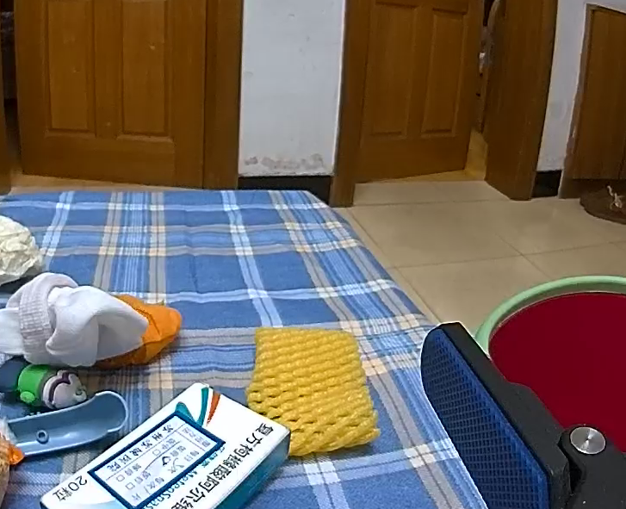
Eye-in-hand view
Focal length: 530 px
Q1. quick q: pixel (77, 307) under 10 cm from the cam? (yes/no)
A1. No.

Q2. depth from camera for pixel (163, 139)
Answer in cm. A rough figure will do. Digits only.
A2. 197

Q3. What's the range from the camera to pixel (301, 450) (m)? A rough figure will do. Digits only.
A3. 0.23

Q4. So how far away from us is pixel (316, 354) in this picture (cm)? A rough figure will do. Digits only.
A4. 28

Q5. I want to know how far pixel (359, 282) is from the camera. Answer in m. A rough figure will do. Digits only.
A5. 0.38

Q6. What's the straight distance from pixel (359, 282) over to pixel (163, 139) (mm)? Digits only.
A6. 1761

